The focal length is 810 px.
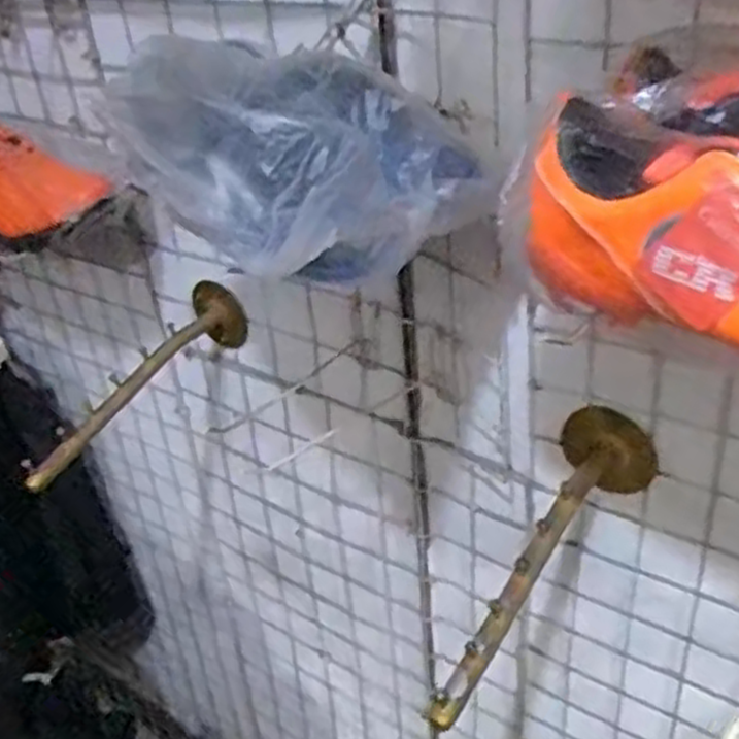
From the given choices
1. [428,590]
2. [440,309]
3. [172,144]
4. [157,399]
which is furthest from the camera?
[157,399]

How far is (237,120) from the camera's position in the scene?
16.39 inches

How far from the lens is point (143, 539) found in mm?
1193

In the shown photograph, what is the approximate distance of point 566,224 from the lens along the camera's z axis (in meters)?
0.356

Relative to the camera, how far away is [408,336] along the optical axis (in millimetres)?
668

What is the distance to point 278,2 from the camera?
1.959 feet

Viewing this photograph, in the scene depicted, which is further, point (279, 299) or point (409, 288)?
point (279, 299)

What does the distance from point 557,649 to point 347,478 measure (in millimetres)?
261

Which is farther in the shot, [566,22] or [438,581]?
[438,581]

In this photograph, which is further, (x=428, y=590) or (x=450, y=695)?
(x=428, y=590)

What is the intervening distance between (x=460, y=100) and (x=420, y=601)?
1.775ft

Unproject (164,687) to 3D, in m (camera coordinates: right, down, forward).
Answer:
(-0.357, 0.554, 1.418)

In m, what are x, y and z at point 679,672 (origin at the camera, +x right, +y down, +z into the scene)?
(0.264, 0.258, 0.685)

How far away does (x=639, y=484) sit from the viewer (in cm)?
61.6

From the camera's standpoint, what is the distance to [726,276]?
12.69 inches

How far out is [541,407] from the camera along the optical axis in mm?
633

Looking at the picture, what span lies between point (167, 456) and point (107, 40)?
520 mm

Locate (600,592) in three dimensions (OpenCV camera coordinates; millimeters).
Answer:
(201, 194, 702)

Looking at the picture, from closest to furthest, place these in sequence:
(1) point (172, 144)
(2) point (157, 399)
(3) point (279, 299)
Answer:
(1) point (172, 144), (3) point (279, 299), (2) point (157, 399)

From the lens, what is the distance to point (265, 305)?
2.572ft

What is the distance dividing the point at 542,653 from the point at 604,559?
0.164 metres

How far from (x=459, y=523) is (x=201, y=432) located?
1.205 ft

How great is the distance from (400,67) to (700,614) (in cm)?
48.1
